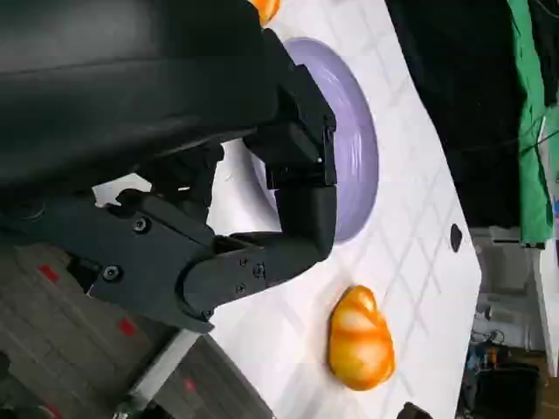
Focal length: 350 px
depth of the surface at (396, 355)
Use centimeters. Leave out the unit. 46.4
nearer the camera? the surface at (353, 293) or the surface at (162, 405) surface at (162, 405)
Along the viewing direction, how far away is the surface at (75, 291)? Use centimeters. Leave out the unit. 19.3
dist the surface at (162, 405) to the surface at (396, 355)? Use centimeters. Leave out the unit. 34.0
